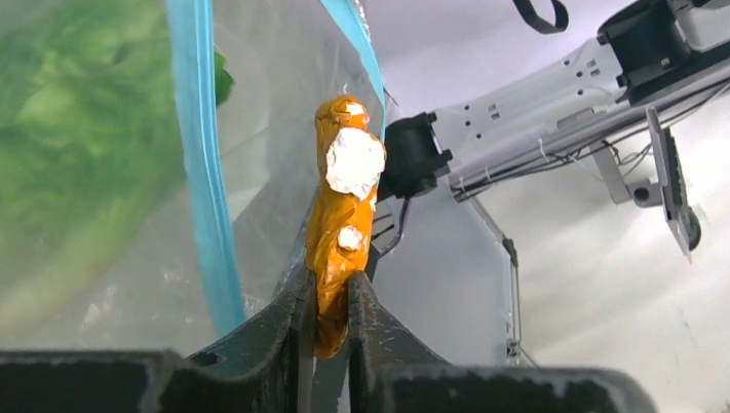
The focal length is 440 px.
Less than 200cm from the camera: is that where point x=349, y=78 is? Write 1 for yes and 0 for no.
1
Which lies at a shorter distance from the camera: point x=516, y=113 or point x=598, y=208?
Point x=516, y=113 is closer.
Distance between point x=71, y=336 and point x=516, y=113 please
Estimated: 45.4cm.
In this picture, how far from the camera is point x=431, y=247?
Its depth is about 73.7cm.
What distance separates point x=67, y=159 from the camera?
Roughly 33.1cm from the viewpoint.
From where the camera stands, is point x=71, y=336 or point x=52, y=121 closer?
Closer: point x=71, y=336
